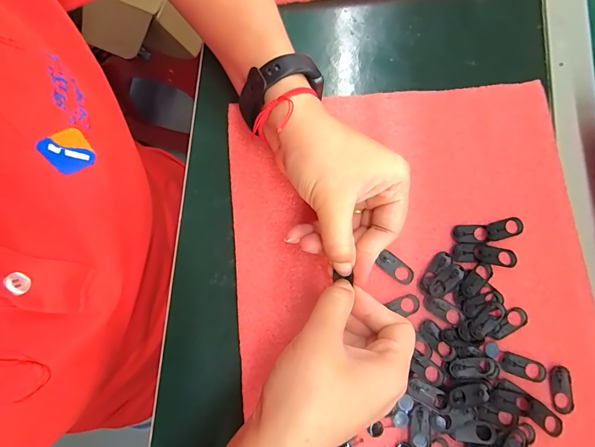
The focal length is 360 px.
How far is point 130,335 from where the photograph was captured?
300 mm

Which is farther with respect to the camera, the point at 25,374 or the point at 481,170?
the point at 481,170

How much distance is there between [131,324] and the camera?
0.980ft

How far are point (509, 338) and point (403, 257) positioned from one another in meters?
0.10

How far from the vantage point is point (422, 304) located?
0.26m

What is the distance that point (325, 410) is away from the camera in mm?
174

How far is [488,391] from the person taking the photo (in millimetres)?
248

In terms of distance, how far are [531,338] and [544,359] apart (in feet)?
0.06

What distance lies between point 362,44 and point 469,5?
114 mm

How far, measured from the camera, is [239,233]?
0.870 feet

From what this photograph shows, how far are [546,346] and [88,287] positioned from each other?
317 mm

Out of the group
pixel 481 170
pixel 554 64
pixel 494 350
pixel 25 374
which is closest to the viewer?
pixel 25 374

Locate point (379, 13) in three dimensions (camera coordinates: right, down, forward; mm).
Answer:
(73, -186, 316)

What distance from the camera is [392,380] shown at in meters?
0.19

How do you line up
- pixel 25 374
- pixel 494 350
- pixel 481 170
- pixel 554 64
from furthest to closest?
pixel 554 64
pixel 481 170
pixel 494 350
pixel 25 374

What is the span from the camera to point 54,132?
19.3 cm

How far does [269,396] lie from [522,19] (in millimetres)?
378

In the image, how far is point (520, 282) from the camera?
0.27 meters

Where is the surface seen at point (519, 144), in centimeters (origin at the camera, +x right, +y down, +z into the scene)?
(18.1, -6.5, 29.0)

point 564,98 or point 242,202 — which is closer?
point 242,202

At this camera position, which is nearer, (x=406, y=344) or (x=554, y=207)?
(x=406, y=344)

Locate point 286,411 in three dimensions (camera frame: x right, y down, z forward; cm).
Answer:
(-0.5, 9.2, 17.4)

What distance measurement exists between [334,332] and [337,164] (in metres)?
0.10
